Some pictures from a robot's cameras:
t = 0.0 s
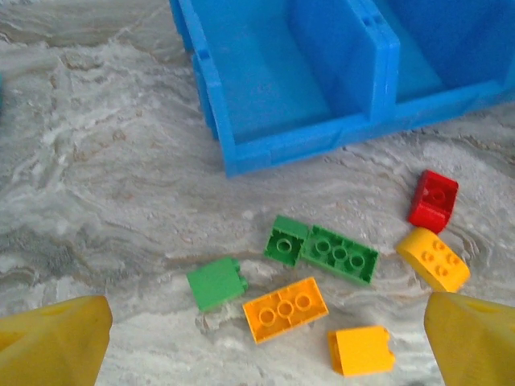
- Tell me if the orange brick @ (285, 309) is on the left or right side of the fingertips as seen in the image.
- right
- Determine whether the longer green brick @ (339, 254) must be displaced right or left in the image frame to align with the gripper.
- left
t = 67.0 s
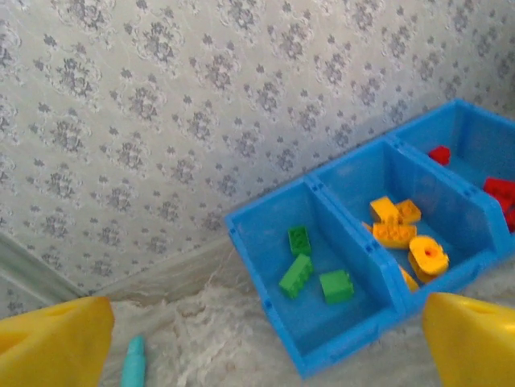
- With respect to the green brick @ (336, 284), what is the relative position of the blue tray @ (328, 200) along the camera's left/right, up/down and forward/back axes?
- left 0.4 inches, up 4.7 inches, forward 0.4 inches
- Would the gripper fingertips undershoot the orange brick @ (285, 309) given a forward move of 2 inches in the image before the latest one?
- yes
